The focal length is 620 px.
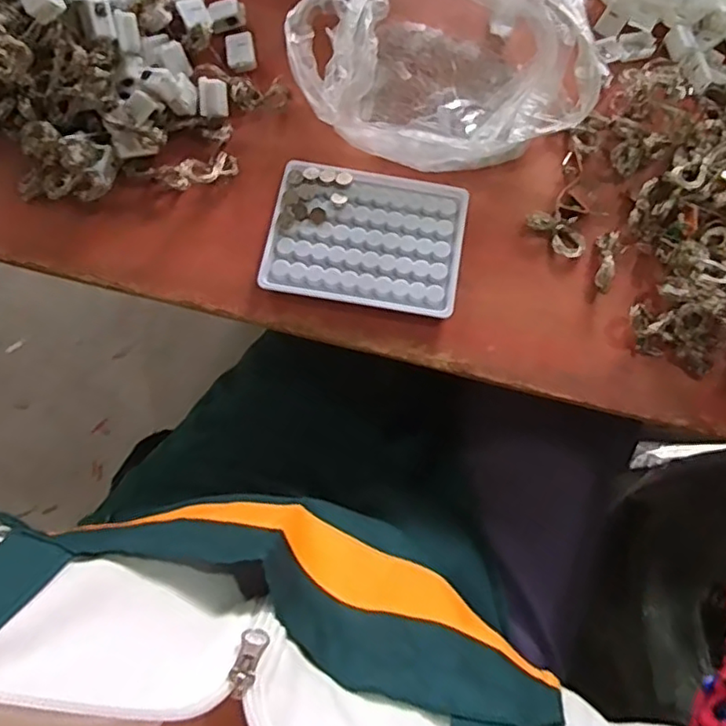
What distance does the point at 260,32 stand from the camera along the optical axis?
18.70 inches

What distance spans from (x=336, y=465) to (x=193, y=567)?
19.3 centimetres

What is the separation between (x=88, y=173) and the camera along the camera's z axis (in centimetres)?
40.8

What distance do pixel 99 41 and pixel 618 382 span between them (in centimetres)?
41.3

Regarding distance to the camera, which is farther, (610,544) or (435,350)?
(610,544)

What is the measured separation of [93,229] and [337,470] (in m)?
0.25

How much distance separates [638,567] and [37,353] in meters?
0.85

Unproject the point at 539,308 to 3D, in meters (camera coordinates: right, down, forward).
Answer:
(0.122, -0.039, 0.415)

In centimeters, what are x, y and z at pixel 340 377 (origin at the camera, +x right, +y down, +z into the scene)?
(-1.6, 0.7, 49.1)

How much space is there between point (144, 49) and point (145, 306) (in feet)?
1.97

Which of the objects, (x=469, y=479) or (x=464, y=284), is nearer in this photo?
(x=464, y=284)

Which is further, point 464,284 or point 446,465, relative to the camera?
point 446,465

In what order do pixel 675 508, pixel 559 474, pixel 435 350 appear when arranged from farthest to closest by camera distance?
pixel 675 508 → pixel 559 474 → pixel 435 350

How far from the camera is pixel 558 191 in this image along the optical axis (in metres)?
0.42

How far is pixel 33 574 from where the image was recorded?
0.27 m

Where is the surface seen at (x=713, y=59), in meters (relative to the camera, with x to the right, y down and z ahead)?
(0.274, -0.237, 0.431)

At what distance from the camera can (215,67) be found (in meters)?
0.43

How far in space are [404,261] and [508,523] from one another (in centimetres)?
20.6

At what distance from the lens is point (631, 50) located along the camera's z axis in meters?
0.43

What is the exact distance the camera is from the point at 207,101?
0.42m

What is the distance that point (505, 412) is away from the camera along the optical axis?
0.48 metres

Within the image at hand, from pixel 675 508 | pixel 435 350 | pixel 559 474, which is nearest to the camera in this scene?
pixel 435 350

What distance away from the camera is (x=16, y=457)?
91.6cm
